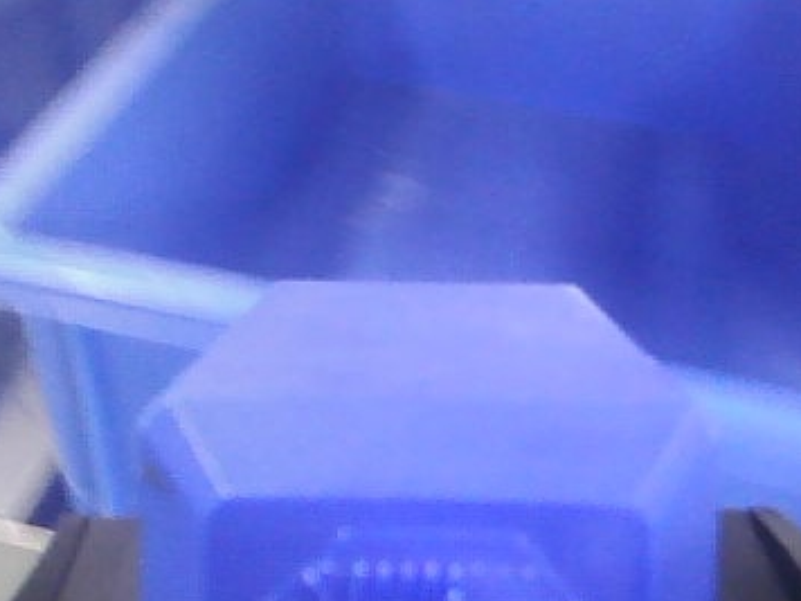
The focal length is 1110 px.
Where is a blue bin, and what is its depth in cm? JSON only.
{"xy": [430, 525], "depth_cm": 7.3}
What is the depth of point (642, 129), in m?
0.76
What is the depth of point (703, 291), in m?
0.63
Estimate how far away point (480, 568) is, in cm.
7.3
